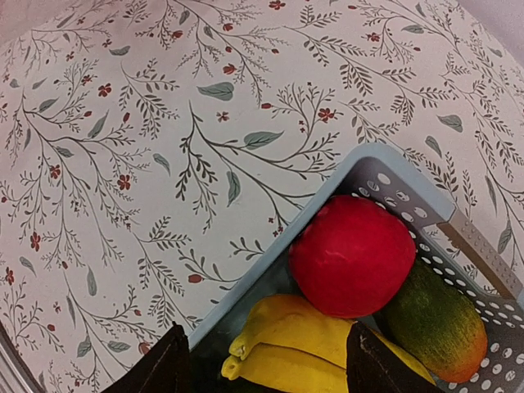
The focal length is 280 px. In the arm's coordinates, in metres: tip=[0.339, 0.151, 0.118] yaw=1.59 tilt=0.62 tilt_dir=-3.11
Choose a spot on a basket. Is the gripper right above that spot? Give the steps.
Basket: pixel (373, 172)
Spot straight below the gripper: (267, 305)
Offset right in the image ~ 0.061 m
Offset up in the image ~ 0.072 m
Image right, in the arm's axes = (cos(yaw), sin(yaw)) = (cos(1.59), sin(1.59)) = (-0.019, 1.000)
Image up, in the arm's axes = (-sin(yaw), cos(yaw)) = (-1.000, -0.019)
Move = offset right * image right + offset up * image up = 0.061 * (-0.019, 1.000) + 0.072 * (-1.000, -0.019) = (-0.073, 0.060) m
New position = tip + move = (0.339, 0.151) + (-0.073, 0.060) = (0.266, 0.211) m
Length of the move = sqrt((-0.073)**2 + 0.060**2) = 0.094 m
Lined up (within 0.02 m)? 0.094 >= 0.02, so no
